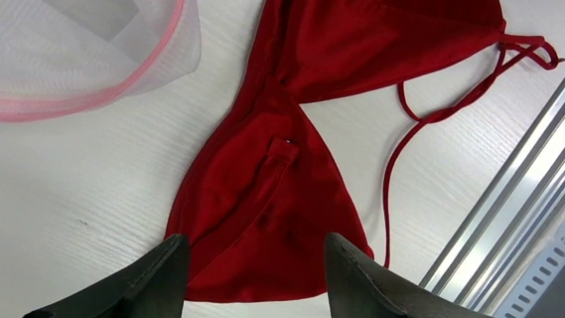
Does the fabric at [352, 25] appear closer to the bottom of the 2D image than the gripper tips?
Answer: No.
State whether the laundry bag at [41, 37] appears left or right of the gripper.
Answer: Left.
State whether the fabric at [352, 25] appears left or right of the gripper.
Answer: Right.
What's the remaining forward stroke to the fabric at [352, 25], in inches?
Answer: Around 6.1 inches forward.
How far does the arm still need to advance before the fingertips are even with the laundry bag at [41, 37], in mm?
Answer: Roughly 108 millimetres ahead of the tips.
